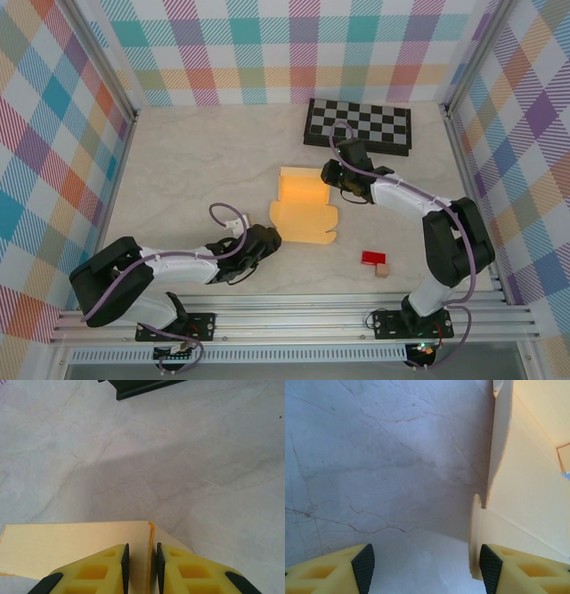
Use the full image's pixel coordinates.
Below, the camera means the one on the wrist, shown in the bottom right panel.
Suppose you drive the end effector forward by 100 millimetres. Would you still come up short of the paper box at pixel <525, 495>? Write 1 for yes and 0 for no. 0
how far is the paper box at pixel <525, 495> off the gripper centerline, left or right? For the paper box at pixel <525, 495>: 0.101 metres right.
